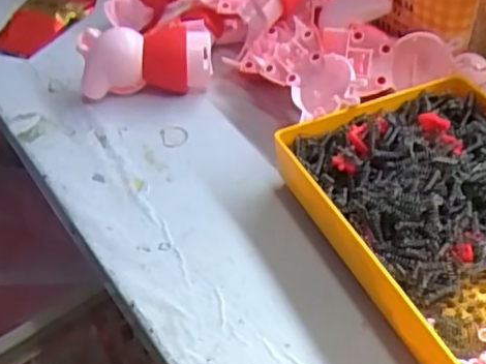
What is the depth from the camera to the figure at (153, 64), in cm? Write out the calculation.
Edge pixels: (77, 51), (212, 41)
True span parallel to the image plane ≈ 11.2 cm
Span in the image = √((212 - 77)² + (51 - 41)²) = 135 px
Focal length ≈ 620 px
Distance = focal length × true span / span in the image = 620 × 11.2 / 135 = 51.4 cm
